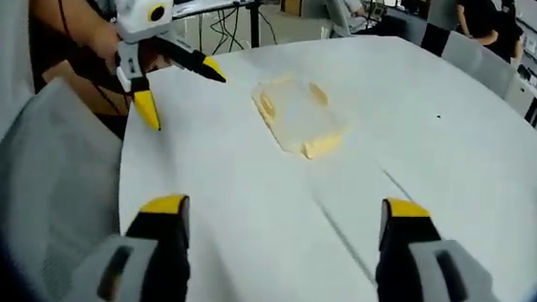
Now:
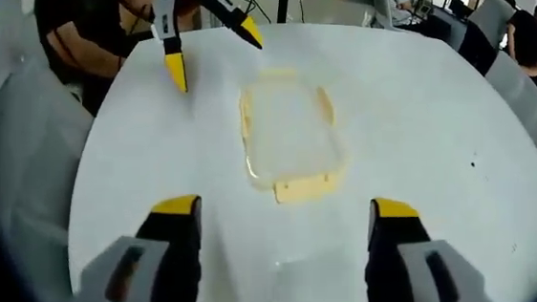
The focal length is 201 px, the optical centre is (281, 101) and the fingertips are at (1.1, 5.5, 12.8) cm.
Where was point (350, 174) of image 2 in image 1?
[350, 134]
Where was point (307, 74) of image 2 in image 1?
[296, 77]
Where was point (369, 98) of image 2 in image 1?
[348, 87]
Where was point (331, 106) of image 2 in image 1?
[323, 93]
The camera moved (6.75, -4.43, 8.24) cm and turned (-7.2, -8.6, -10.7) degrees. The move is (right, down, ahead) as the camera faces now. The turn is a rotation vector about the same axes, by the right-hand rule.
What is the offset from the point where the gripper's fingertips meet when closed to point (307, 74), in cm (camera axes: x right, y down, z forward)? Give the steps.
Same point in image 1: (296, 77)
Lens distortion: small
Without the rotation = (296, 77) rotated by (7.2, 8.6, 10.7) degrees = (334, 56)
Disparity in x = 334 - 307 = 27 px
Pixels from centre = 334 - 281 = 53 px
Depth = (focal length * move right - pixels from centre * move ahead) / disparity = (201 * 6.75 - 53 * 8.24) / 27 = (1356.75 - 436.72) / 27 = 920.03 / 27 = 34.1 cm
Right of the camera = (x - centre x) * depth / focal length = (307 - 281) * 34.1 / 201 = 4.4 cm
Down from the camera = (y - centre y) * depth / focal length = (74 - 101) * 34.1 / 201 = -4.6 cm
Offset = (right, down, depth) - fingertips = (4.4, -4.6, 34.1) - (1.1, 5.5, 12.8) = (3.3, -10.1, 21.3) cm
Between the fingers? no
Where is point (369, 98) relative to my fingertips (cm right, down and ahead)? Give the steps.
Same point in image 1: (348, 87)
Lens distortion: small
Without the rotation = (348, 87) rotated by (7.2, 8.6, 10.7) degrees = (389, 76)
Disparity in y = 76 - 98 = -22 px
Pixels from centre = 76 - 101 = -25 px
Depth = (focal length * move down - pixels from centre * move ahead) / disparity = (201 * (-4.43) - (-25) * 8.24) / (-22) = (-890.43 - (-206)) / (-22) = -684.43 / (-22) = 31.1 cm
Right of the camera ~ 14.5 cm
Down from the camera ~ -0.4 cm
Offset = (right, down, depth) - fingertips = (14.5, -0.4, 31.1) - (1.1, 5.5, 12.8) = (13.4, -5.9, 18.3) cm
Between the fingers? no
